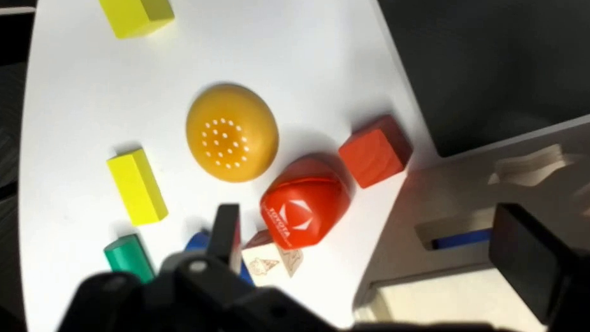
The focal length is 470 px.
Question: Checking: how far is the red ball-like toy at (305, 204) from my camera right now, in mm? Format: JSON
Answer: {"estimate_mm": 269}

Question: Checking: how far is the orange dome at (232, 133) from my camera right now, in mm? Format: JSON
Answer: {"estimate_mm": 301}

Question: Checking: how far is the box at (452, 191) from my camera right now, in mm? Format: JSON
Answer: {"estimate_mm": 226}

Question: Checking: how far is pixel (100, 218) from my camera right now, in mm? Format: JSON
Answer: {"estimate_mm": 402}

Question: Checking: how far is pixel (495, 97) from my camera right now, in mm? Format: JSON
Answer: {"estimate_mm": 244}

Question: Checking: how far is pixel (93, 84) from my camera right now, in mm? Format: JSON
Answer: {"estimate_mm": 353}

